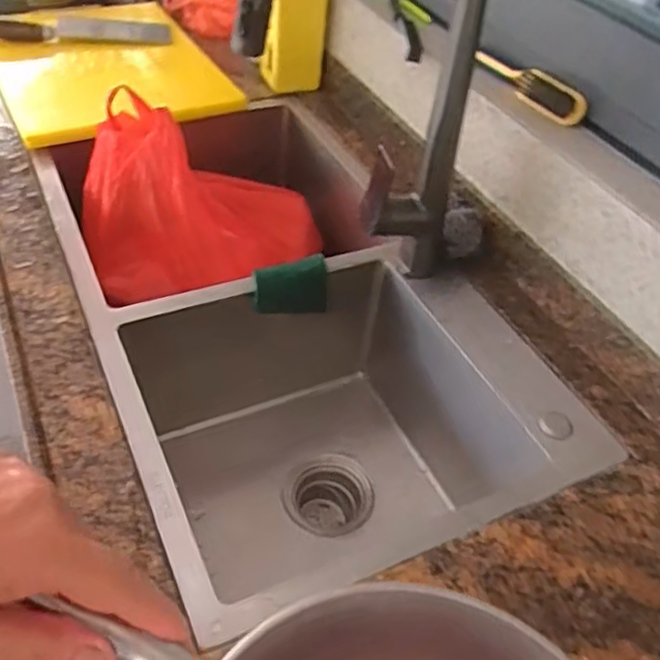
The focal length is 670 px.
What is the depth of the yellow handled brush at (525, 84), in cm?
89.0
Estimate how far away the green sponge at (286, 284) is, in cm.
85.8
